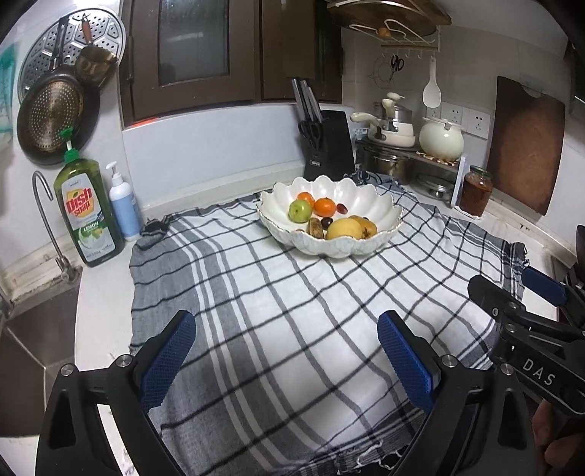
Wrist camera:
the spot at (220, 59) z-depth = 47.3 cm
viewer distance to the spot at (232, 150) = 59.1 cm
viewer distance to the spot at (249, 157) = 63.3 cm
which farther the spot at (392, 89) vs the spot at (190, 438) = The spot at (392, 89)
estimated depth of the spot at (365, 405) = 19.3 cm
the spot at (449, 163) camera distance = 57.6 cm
